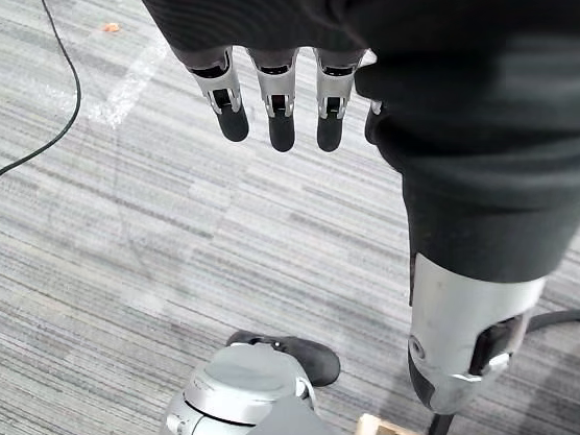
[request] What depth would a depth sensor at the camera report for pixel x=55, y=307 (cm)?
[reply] 55.9 cm.
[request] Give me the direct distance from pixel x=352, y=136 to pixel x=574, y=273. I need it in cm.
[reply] 54.1 cm.
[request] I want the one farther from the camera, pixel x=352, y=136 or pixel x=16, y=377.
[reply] Pixel x=352, y=136.
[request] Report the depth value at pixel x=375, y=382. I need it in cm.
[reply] 52.0 cm.
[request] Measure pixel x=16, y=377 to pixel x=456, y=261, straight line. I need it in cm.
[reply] 68.8 cm.
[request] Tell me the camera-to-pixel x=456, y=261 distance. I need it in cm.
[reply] 7.4 cm.
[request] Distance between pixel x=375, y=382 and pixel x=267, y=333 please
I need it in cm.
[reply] 20.1 cm.
